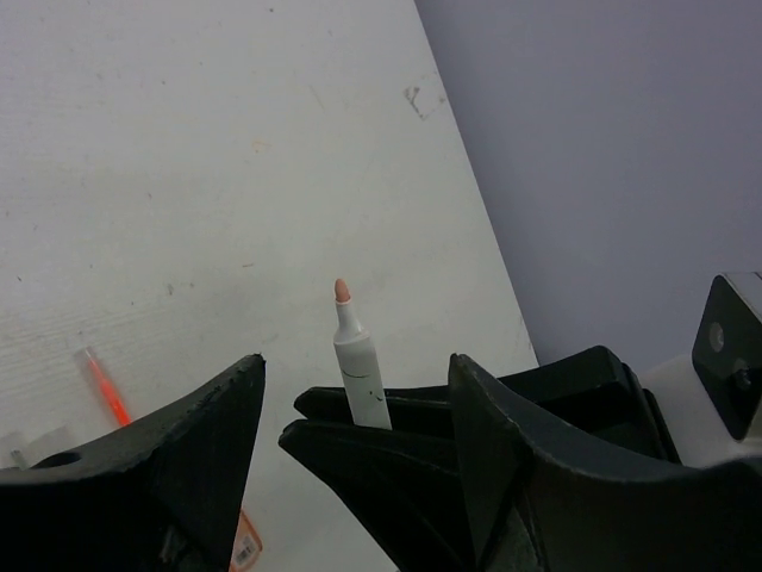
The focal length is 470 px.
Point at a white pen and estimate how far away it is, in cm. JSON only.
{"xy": [353, 344], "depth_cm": 15.0}
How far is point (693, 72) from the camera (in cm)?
51.9
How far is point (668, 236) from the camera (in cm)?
56.5
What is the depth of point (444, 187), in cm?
58.5
